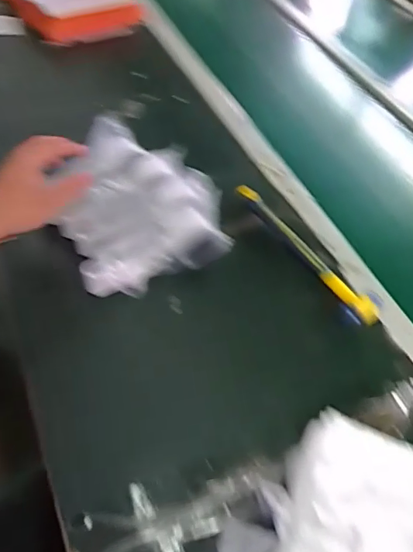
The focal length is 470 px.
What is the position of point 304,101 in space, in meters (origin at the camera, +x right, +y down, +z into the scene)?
(0.375, -0.666, 1.768)

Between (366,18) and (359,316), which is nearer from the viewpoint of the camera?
(359,316)

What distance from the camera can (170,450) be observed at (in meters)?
0.560

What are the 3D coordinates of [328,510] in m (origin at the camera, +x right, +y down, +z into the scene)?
(0.099, 0.189, 0.391)

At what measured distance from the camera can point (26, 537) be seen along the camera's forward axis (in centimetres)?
69.8

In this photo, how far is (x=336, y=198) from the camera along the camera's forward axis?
2000mm

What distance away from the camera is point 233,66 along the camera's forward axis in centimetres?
177.8

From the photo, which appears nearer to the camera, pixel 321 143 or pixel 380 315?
pixel 380 315

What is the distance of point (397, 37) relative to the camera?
5.569 ft

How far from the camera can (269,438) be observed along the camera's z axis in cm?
54.3

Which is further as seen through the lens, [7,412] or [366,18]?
[366,18]

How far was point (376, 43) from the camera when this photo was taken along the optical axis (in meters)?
1.777

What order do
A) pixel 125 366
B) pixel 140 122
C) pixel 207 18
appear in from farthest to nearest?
pixel 207 18
pixel 140 122
pixel 125 366

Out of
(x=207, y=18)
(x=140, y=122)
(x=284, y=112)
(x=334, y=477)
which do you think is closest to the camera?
(x=334, y=477)

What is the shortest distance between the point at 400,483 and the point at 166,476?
255 mm

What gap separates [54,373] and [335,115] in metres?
1.541

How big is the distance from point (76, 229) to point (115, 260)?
7.9 cm

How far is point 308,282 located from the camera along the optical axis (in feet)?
1.972

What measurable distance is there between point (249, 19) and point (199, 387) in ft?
4.746

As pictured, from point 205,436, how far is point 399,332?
26.0 cm

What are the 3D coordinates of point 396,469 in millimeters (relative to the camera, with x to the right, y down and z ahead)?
(163, 166, 414)

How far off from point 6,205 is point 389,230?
172.3cm

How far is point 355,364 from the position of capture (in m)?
0.537
